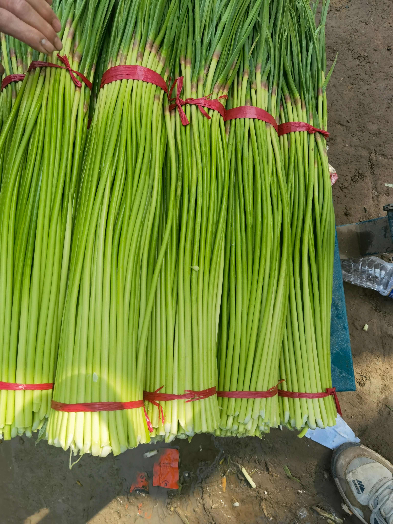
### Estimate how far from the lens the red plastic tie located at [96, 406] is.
15.8 inches.

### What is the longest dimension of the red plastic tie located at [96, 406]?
3.9 inches.

